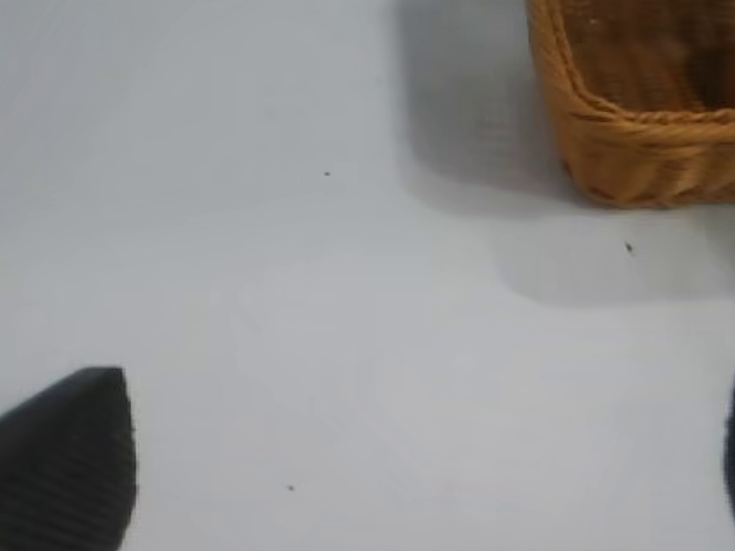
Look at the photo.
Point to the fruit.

I can't spot any fruit.

